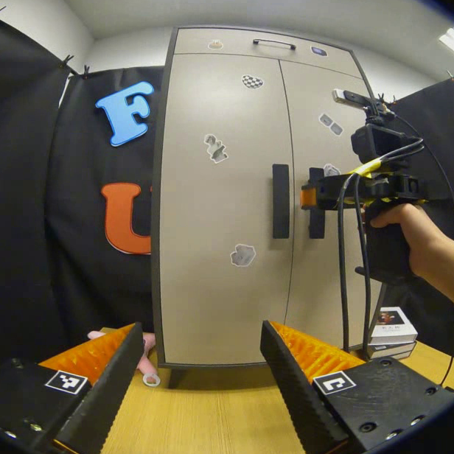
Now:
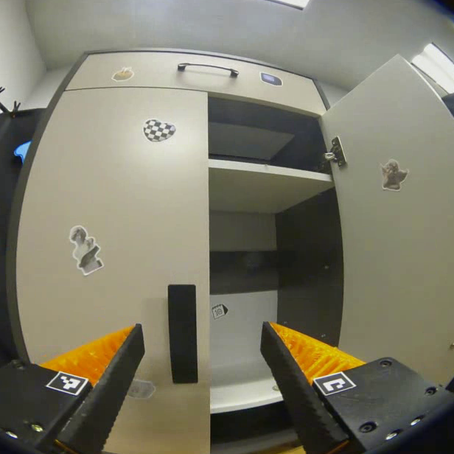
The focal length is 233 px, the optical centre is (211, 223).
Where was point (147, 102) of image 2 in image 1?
[240, 65]
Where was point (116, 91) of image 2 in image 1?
[215, 56]
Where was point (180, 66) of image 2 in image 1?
[255, 41]
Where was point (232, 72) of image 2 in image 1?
[291, 46]
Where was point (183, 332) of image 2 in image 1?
[280, 193]
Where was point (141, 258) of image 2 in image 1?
[251, 153]
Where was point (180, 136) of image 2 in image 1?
[266, 87]
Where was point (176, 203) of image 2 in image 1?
[269, 124]
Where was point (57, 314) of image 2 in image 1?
[194, 189]
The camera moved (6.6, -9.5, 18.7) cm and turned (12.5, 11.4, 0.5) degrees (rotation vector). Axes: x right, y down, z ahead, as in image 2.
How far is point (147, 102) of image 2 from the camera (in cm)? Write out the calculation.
In image 1: (240, 65)
Lens distortion: too large to triangulate
Depth by eye ≈ 28.7 cm
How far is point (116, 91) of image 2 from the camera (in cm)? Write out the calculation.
In image 1: (215, 56)
Lens distortion: too large to triangulate
Depth by eye ≈ 28.0 cm
